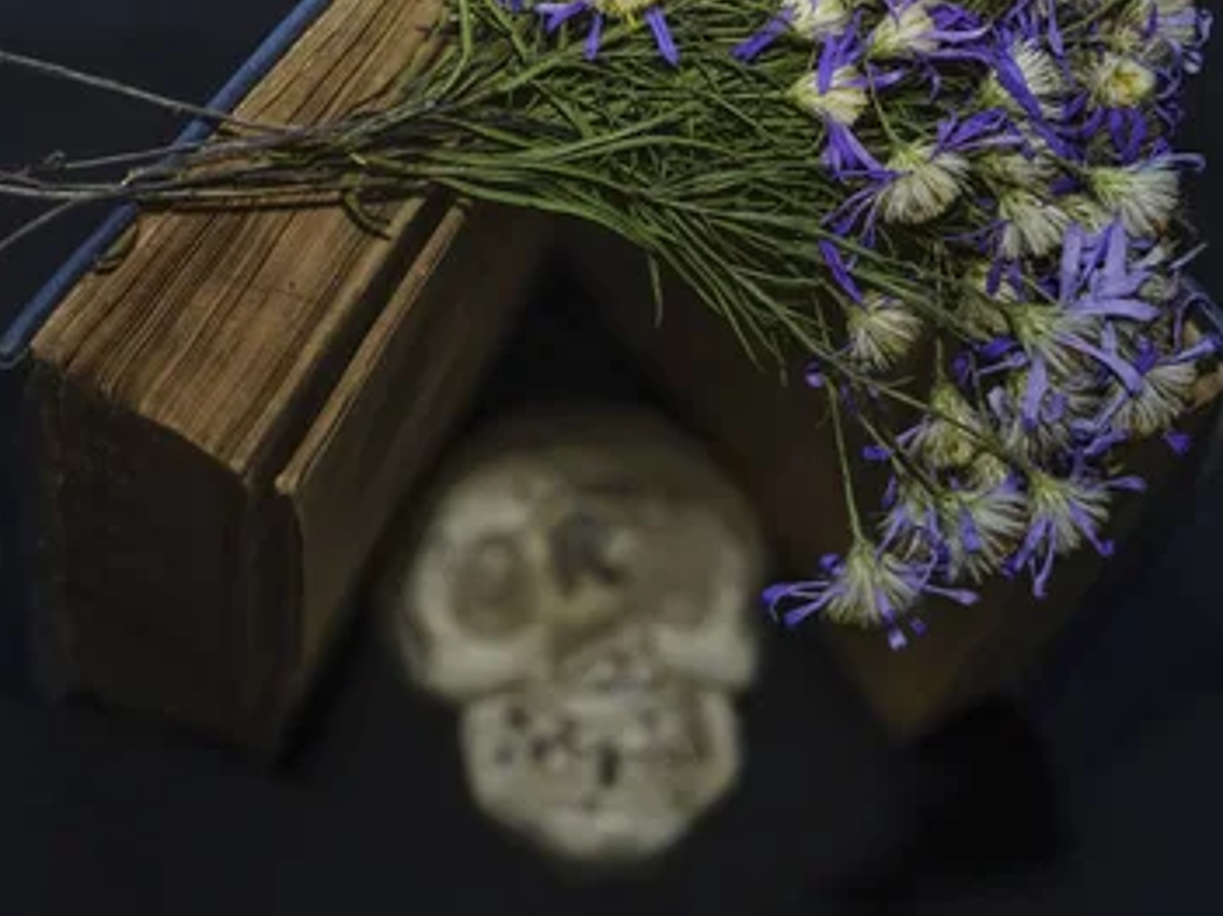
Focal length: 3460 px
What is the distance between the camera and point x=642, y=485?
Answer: 0.735 meters
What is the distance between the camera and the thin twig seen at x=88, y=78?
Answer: 0.599 meters
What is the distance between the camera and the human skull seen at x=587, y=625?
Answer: 0.720 meters
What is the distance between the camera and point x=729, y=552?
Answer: 0.731 meters
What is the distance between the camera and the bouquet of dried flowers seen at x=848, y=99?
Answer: 0.573 meters
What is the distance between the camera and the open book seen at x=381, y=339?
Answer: 0.608 meters
